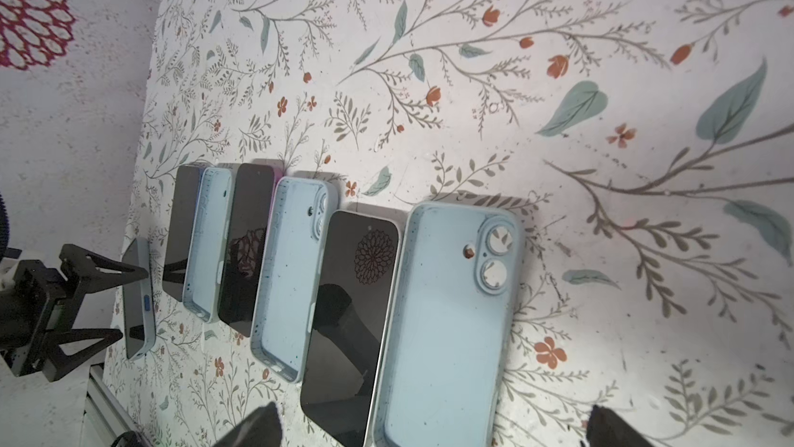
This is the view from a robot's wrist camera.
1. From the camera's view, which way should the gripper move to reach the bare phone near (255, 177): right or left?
left
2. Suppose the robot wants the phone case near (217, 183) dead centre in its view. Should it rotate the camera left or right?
left
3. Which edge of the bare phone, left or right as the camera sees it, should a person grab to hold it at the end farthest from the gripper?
left
